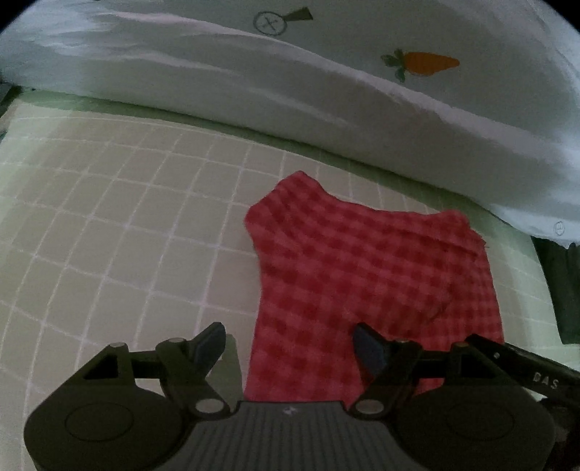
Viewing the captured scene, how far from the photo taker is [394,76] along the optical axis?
7.50 inches

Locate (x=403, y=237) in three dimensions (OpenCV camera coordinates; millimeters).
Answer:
(100, -24, 225)

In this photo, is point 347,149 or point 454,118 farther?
point 347,149

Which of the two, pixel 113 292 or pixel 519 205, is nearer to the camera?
pixel 113 292

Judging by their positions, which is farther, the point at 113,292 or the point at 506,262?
the point at 506,262

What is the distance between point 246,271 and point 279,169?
0.122 m

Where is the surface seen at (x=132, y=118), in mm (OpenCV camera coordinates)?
(-186, -172, 245)

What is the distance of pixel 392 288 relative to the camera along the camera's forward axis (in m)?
0.200

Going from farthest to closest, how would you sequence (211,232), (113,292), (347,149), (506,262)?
(506,262) → (347,149) → (211,232) → (113,292)

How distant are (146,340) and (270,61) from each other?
0.245 metres

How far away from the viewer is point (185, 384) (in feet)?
0.226

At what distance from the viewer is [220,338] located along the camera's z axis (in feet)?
0.425

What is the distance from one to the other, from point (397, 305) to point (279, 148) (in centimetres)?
20.4

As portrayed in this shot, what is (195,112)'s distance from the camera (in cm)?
25.7

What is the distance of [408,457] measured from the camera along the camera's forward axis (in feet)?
0.134

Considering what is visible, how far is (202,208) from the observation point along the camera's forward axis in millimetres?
213

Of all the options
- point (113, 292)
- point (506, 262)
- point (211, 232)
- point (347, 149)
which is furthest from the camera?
point (506, 262)

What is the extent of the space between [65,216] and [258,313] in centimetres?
18.5

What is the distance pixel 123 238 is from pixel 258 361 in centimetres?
13.5

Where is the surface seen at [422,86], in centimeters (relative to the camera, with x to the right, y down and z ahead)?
(12.4, -16.7, 19.2)

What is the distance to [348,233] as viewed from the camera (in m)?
0.225

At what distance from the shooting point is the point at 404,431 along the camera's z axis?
0.049m
